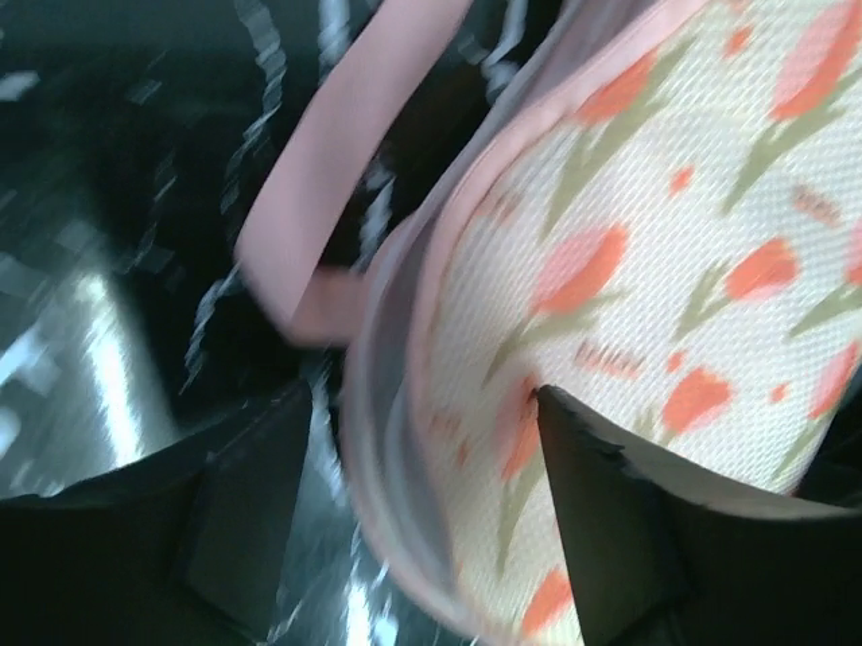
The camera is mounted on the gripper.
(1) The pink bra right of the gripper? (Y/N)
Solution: Y
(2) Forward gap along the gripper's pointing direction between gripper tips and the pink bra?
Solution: 2.3 cm
